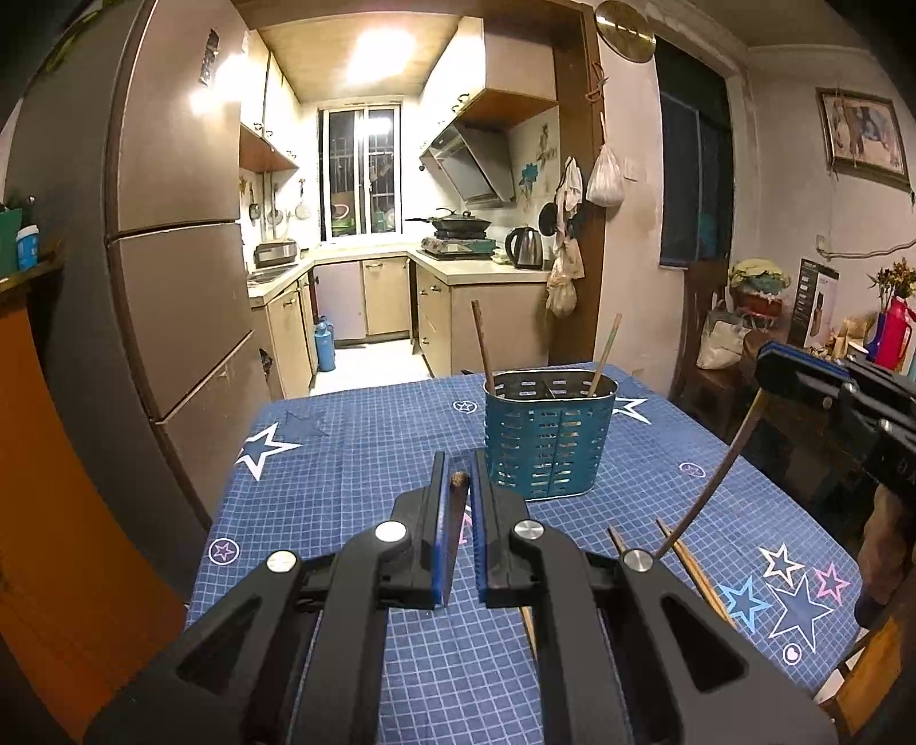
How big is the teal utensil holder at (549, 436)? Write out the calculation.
True span ≈ 15.5 cm
Opposite edges: (551, 369), (551, 498)
Span in the image = 498 − 369 = 129 px
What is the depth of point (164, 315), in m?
0.492
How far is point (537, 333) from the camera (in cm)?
169.9
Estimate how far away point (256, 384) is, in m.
0.961
